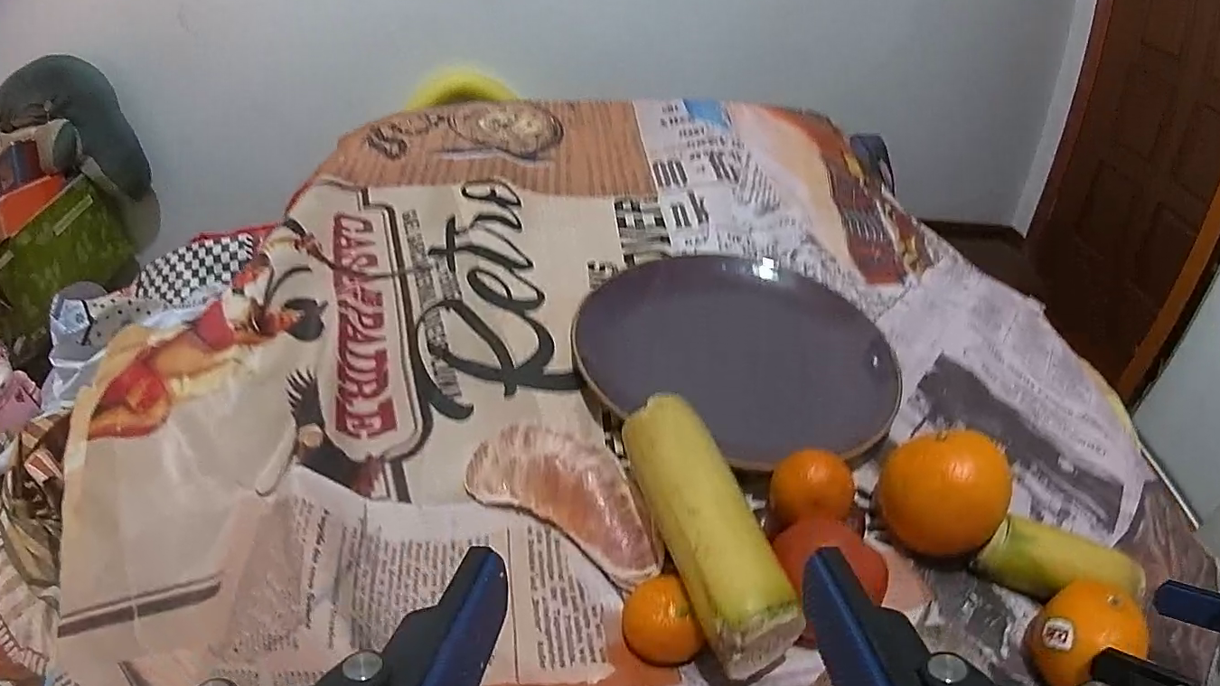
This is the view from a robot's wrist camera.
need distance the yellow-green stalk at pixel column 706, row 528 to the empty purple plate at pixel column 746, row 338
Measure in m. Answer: 0.181 m
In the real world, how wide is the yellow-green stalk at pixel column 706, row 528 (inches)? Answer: 1.3 in
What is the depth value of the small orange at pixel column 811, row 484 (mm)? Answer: 224 mm
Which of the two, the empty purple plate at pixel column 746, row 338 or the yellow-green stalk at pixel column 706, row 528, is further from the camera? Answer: the empty purple plate
